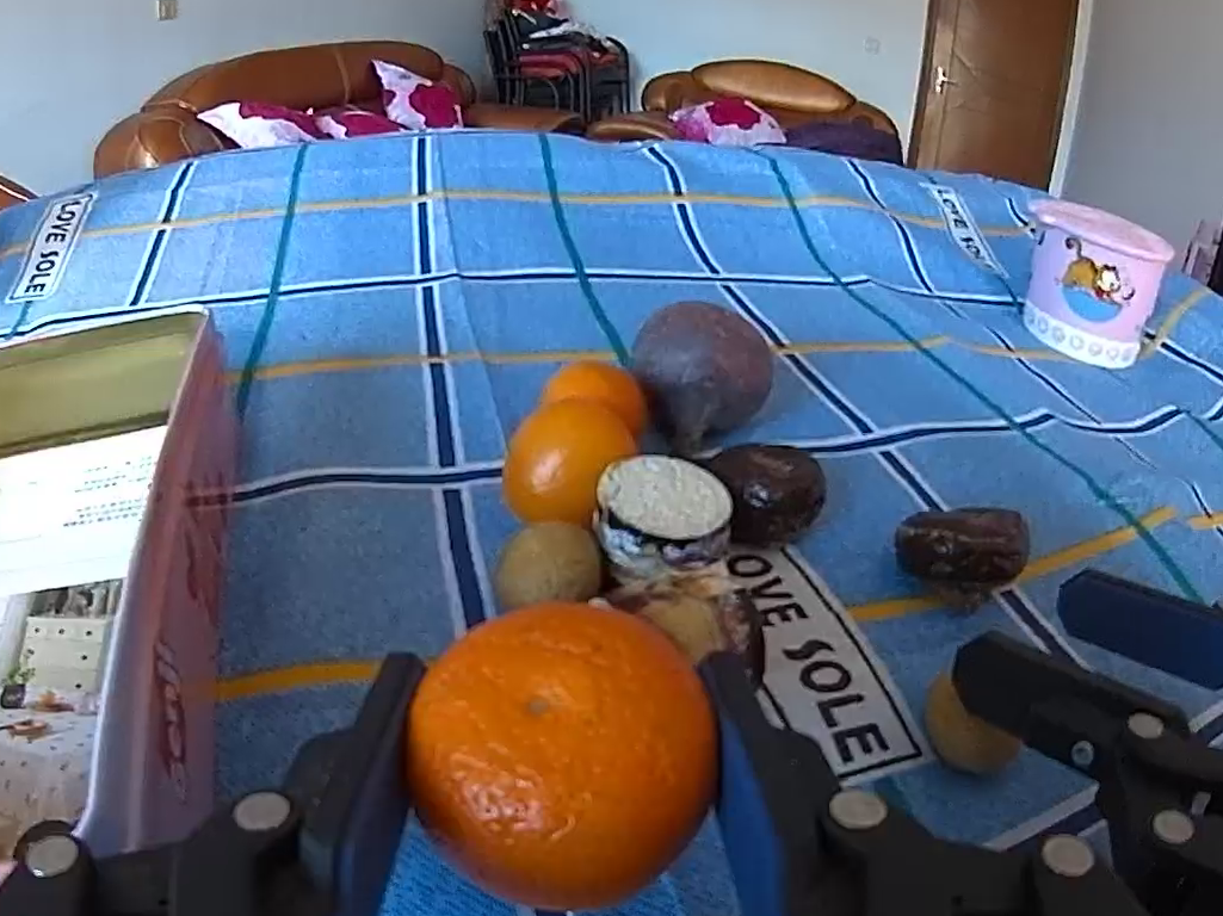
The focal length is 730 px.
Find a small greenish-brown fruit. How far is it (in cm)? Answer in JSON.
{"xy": [551, 563], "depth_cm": 16.6}
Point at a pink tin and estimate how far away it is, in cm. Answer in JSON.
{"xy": [1101, 266], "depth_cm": 32.4}
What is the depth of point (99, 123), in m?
1.936
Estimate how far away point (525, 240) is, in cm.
37.6
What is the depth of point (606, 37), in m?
3.722
